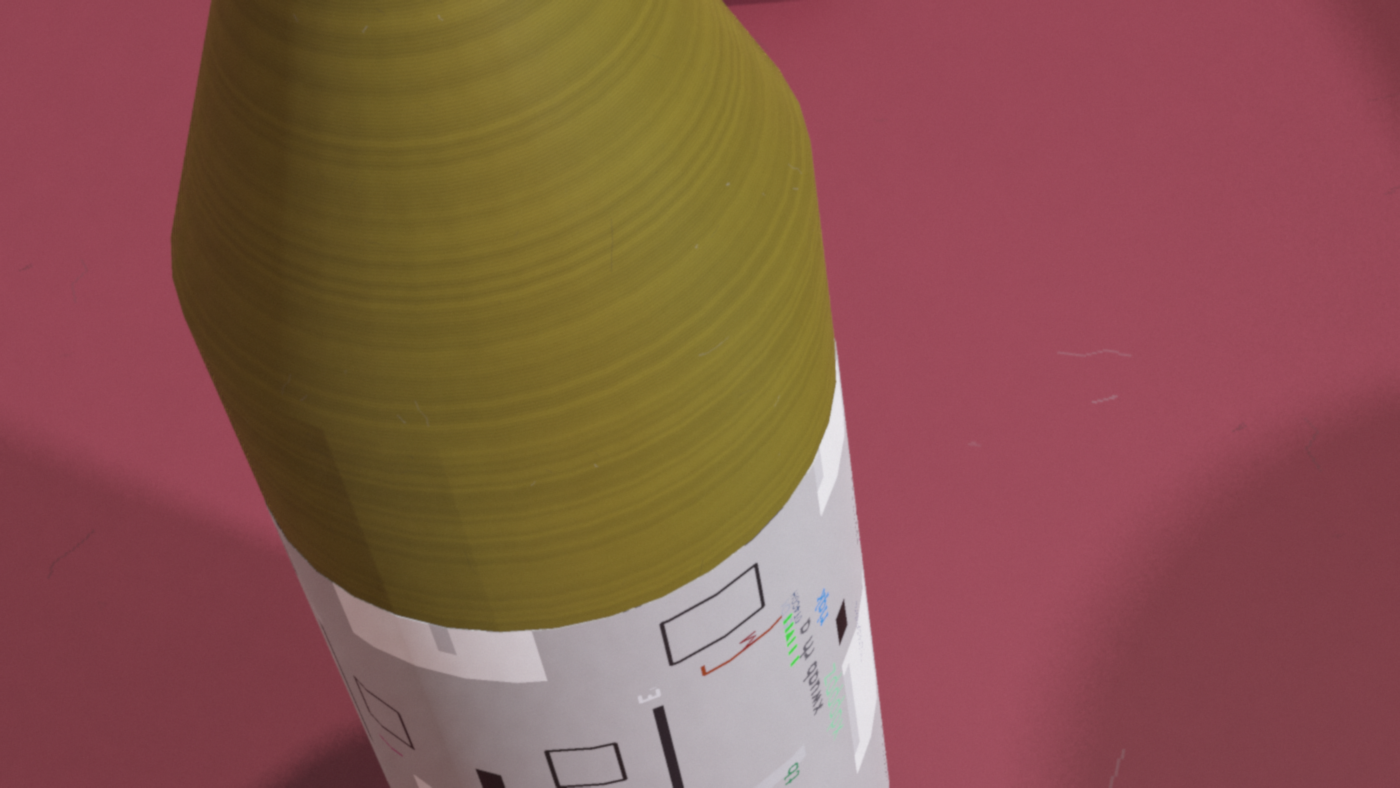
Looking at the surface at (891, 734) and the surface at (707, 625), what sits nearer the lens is the surface at (707, 625).
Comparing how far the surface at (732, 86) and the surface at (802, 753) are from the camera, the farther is the surface at (802, 753).
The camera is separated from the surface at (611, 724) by 296 mm.
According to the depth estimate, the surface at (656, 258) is 249 mm from the camera.
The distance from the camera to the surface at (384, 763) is 333 mm.
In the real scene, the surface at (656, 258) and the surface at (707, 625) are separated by 58 mm, point to point.
